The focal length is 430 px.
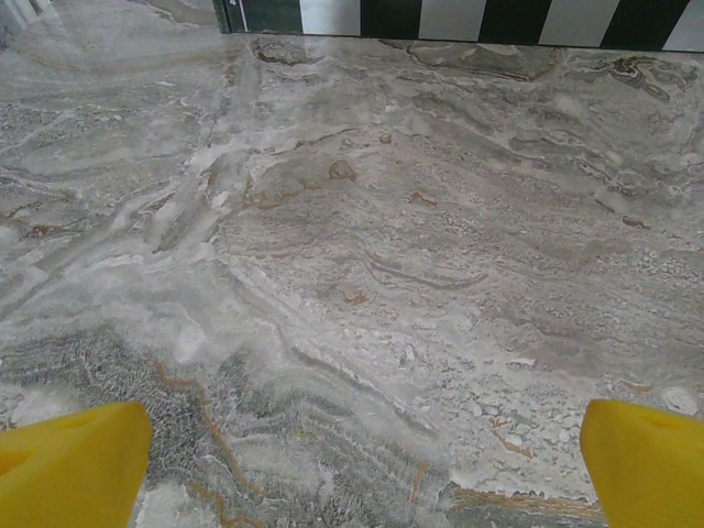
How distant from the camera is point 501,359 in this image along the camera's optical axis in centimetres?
15.9

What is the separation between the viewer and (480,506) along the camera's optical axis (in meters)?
0.13

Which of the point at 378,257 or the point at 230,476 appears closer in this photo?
the point at 230,476

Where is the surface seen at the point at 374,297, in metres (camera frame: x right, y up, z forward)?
(0.007, -0.013, 0.175)

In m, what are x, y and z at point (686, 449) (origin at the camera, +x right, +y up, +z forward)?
(0.052, -0.029, 0.068)

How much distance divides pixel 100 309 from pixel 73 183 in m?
0.08

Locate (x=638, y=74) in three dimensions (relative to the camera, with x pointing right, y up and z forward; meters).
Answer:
(0.176, 0.119, 0.266)

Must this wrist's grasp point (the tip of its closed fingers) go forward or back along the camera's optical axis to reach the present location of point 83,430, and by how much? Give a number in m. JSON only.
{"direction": "back", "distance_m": 0.017}

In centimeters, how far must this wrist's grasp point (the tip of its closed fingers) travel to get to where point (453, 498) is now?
6.1

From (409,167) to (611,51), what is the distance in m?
0.18

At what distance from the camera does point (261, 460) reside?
0.458ft

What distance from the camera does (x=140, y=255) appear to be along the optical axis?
18.9cm

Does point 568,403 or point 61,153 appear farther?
point 61,153

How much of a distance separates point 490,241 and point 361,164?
3.00 inches

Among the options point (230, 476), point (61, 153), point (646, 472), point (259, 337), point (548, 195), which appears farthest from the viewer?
point (61, 153)

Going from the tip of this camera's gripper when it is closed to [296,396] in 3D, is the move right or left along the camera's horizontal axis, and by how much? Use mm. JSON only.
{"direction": "left", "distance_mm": 23}

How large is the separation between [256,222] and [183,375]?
0.247 ft

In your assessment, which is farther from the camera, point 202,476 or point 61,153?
point 61,153

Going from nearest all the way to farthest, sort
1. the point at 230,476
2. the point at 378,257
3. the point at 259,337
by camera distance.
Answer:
1. the point at 230,476
2. the point at 259,337
3. the point at 378,257

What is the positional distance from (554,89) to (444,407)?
20.9cm

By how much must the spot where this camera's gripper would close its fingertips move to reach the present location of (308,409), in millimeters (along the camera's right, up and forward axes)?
(-18, -15, 56)

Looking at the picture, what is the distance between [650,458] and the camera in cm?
7.3

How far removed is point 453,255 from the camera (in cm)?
18.6

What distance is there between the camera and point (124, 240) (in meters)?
0.19

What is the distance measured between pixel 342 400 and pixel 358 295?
4.3 centimetres

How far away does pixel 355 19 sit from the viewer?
28.5 centimetres

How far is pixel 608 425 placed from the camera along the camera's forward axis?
8.4cm
